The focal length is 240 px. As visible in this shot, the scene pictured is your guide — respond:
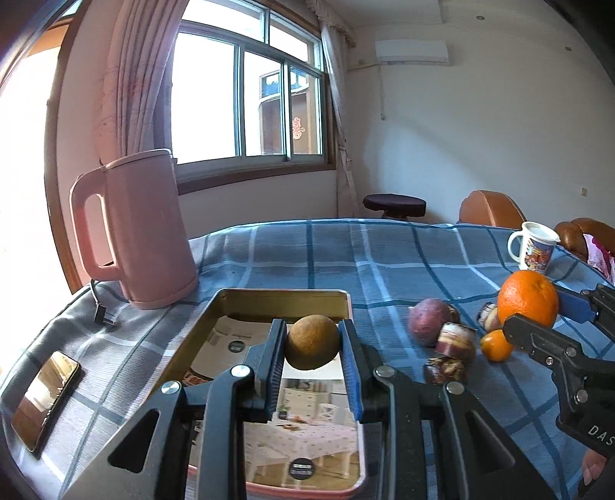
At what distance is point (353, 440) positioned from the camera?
0.138m

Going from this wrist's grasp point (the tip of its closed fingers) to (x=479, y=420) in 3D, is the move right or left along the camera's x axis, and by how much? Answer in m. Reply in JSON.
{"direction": "right", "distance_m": 0.053}

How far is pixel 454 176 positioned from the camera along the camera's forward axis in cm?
202.6

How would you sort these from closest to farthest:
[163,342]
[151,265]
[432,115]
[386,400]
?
[386,400] → [163,342] → [151,265] → [432,115]

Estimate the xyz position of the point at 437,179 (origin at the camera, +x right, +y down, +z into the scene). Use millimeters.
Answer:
(1363, -919, 2143)

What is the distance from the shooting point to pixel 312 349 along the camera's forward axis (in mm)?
100

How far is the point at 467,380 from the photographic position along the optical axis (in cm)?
17.1

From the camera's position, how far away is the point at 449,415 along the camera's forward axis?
0.052 meters

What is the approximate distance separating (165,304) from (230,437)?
324 mm

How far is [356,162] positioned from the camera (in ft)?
8.234

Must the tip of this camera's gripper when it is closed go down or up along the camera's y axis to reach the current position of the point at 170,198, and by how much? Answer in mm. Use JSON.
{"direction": "up", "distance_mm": 134}

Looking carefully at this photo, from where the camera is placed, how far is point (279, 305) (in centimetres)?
26.6

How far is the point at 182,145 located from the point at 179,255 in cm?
104.8

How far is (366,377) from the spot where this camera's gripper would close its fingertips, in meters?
0.059

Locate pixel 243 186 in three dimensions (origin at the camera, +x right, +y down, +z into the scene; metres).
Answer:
(-0.407, -0.482, 1.360)

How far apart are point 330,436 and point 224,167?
4.707 ft

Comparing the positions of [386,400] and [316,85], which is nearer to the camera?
[386,400]

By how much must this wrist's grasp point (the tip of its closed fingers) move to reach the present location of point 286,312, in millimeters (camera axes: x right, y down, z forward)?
(-26, 20, 138)

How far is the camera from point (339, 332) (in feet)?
0.365

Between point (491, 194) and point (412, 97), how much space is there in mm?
1519

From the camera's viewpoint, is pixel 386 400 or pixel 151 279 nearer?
pixel 386 400

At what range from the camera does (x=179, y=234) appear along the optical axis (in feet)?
1.064

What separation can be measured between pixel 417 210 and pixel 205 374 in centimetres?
216.7

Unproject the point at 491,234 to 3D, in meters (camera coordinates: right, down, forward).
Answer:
(0.415, -0.071, 0.419)

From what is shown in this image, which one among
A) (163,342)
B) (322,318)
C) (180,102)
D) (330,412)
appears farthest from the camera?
(180,102)

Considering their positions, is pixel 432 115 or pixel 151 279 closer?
pixel 151 279

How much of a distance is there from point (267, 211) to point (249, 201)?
0.192 meters
